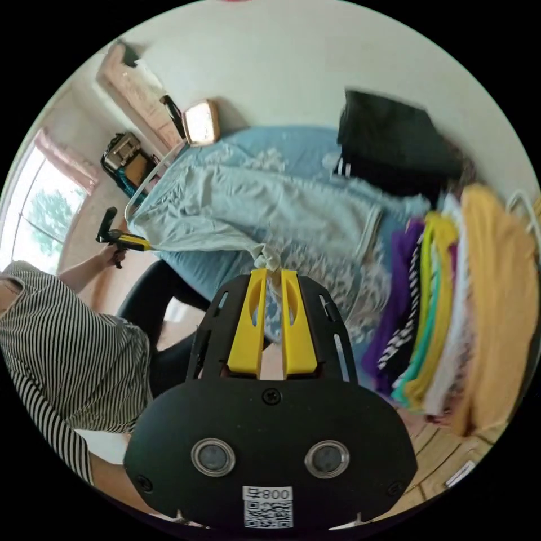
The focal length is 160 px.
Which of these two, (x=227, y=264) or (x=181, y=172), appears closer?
(x=227, y=264)

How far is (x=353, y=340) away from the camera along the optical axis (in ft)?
0.956

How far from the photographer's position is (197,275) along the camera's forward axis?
0.465 meters

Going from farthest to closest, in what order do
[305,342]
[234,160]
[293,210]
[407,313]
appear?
[234,160] > [293,210] > [407,313] > [305,342]

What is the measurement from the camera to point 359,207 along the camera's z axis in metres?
0.382

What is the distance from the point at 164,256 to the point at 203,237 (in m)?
0.220

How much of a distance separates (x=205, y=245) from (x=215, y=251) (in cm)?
3.7

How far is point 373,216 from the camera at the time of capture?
35.7 centimetres

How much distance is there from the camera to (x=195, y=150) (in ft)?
2.787

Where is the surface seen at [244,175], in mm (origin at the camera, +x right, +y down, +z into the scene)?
(-117, -407, 567)

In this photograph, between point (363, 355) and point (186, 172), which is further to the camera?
point (186, 172)

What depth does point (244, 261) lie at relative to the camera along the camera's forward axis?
42.4 centimetres

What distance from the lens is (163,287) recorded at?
1.720 feet

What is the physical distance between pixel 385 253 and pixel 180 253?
25.07 inches

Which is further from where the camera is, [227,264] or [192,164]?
[192,164]

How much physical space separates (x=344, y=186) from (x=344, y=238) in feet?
0.657

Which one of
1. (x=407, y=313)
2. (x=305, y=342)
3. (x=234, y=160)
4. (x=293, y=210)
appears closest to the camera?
(x=305, y=342)

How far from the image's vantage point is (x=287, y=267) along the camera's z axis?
38.6 cm

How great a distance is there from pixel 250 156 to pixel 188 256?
0.527m

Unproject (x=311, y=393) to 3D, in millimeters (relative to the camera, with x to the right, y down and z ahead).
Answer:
(13, 41, 45)

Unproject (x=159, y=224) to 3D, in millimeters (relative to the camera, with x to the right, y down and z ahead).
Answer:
(-540, -241, 616)

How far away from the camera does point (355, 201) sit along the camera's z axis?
1.284ft

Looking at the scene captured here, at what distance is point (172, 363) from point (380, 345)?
1.612ft
